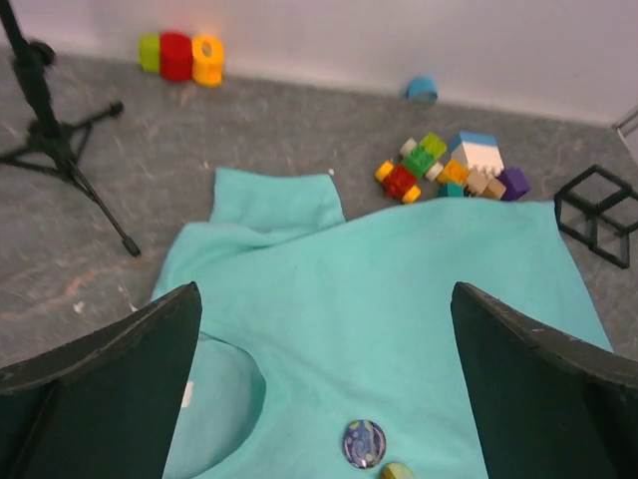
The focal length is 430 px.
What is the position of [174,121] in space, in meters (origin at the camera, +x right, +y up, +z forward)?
(-0.174, 0.143, 0.527)

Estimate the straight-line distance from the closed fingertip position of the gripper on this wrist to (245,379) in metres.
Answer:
0.297

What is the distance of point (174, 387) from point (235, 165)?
42.6 centimetres

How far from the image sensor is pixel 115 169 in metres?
0.475

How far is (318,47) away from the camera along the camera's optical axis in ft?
1.987

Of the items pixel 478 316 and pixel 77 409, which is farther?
pixel 478 316

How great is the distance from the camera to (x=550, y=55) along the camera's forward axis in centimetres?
67.2

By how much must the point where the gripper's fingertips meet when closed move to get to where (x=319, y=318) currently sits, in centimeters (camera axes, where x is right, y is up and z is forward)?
(-0.2, -6.6, 31.1)

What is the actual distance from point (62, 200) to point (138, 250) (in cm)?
9.4

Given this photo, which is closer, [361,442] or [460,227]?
[361,442]

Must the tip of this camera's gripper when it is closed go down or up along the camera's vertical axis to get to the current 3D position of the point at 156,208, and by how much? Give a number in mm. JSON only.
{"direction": "up", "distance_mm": 53}

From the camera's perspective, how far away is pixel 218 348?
41.6 cm

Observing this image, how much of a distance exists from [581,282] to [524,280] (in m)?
0.104

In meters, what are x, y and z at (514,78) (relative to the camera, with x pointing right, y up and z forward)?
(0.329, 0.270, 0.710)

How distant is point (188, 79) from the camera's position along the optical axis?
0.562 meters

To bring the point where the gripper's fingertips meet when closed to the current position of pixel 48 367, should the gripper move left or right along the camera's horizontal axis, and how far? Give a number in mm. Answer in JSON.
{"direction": "left", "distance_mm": 53}

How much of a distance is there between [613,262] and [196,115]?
2.129 feet

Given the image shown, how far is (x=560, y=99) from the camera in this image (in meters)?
0.770

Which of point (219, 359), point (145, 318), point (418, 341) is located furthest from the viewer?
point (418, 341)

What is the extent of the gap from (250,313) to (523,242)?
40.9 centimetres

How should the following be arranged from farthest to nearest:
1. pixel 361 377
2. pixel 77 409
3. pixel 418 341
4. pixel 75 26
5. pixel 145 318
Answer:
1. pixel 75 26
2. pixel 418 341
3. pixel 361 377
4. pixel 145 318
5. pixel 77 409

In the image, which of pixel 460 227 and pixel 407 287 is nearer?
pixel 407 287

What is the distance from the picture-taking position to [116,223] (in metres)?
0.424

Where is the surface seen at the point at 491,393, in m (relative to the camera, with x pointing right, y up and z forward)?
(0.045, -0.040, 0.111)

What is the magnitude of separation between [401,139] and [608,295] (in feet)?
1.258

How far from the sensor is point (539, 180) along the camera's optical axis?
0.687m

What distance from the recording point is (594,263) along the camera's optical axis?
0.638m
